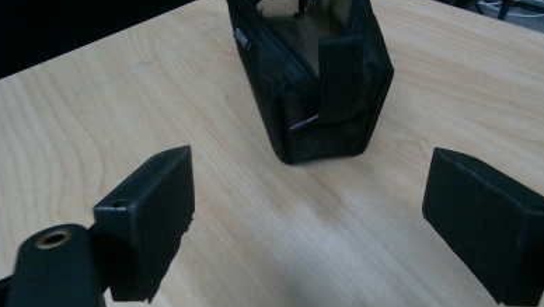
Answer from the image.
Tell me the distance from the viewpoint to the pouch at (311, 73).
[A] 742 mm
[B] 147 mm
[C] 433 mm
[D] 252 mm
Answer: [B]
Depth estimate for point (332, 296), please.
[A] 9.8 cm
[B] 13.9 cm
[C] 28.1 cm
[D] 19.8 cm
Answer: [B]
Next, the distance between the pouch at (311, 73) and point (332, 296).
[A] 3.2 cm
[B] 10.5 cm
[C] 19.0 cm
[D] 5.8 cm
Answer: [B]
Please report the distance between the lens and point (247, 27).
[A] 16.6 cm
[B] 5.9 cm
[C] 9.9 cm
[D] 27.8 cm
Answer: [A]
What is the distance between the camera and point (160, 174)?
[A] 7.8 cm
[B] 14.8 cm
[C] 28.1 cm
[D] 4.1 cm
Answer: [A]
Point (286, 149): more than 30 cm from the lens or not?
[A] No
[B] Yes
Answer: [A]
